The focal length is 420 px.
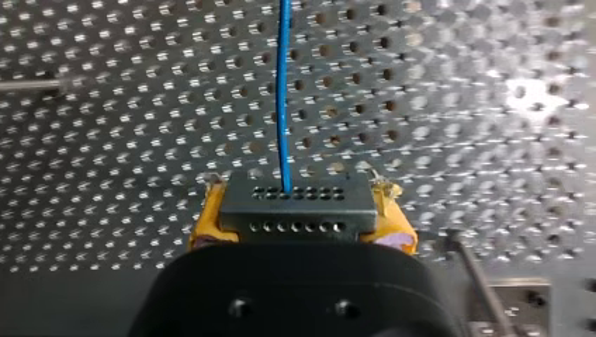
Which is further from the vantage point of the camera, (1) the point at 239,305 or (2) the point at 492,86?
(2) the point at 492,86

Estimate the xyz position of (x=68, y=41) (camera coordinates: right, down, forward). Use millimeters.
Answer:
(-165, -95, 305)

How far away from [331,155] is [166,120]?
12.3 cm

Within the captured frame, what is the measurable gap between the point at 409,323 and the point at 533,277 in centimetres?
26.9

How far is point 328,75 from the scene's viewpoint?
11.06 inches

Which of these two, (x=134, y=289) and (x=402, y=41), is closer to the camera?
(x=402, y=41)

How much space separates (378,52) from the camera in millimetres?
272

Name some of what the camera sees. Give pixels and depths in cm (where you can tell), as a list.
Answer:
- cable (281, 90)
- connector (295, 205): 11.7 cm

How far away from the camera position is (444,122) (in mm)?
276

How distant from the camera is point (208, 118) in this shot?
0.303 metres

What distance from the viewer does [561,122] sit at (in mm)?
264

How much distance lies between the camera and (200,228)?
11.8cm

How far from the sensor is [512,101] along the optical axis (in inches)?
10.47

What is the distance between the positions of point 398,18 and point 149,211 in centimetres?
22.9

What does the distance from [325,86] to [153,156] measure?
14.0 centimetres

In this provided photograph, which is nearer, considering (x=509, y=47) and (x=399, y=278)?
(x=399, y=278)

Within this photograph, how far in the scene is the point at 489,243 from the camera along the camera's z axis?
291 millimetres

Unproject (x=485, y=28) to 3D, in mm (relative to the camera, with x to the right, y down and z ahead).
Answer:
(115, -88, 258)
